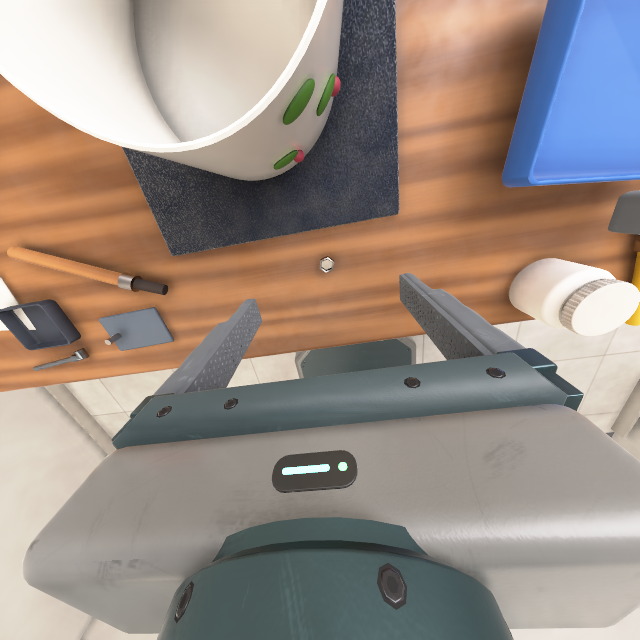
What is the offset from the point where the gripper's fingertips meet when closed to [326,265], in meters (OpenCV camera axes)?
(0.003, -0.065, 0.143)

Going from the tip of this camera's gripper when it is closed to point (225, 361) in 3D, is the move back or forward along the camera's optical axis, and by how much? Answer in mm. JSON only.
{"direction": "back", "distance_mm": 65}

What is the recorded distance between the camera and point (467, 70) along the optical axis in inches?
9.96

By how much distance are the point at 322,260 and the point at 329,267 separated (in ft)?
0.06

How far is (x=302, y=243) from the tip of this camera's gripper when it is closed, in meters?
0.17

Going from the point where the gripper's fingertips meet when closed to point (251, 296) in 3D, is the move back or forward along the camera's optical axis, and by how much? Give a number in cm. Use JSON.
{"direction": "forward", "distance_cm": 17.2}

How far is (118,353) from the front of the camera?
1.437 ft

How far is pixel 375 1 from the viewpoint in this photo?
0.743ft

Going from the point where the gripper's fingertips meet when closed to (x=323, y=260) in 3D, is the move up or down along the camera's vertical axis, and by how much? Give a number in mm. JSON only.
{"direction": "up", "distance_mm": 69}

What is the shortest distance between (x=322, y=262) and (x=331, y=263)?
0.54 inches

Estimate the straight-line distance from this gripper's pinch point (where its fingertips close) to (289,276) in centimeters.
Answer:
17.2

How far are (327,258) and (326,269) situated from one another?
0.02 metres

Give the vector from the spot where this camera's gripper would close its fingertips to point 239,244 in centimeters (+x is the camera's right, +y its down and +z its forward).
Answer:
(-12.7, -9.4, 13.5)

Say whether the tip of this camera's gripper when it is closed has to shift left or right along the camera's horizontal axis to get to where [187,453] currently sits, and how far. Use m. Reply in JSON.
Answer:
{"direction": "left", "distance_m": 0.042}

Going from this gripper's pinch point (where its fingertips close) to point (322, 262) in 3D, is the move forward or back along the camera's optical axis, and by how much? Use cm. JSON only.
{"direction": "forward", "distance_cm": 14.1}

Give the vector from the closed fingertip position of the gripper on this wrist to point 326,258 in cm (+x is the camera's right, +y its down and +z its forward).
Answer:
(0.3, -7.1, 12.9)

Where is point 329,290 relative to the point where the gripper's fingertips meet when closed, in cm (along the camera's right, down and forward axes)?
(0.9, -2.9, 16.4)

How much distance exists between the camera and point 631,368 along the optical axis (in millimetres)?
1326

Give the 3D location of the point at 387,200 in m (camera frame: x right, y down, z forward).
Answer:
(0.090, -0.160, 0.305)

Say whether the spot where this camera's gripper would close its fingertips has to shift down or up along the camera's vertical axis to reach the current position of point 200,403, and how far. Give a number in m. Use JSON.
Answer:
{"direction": "down", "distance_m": 0.048}
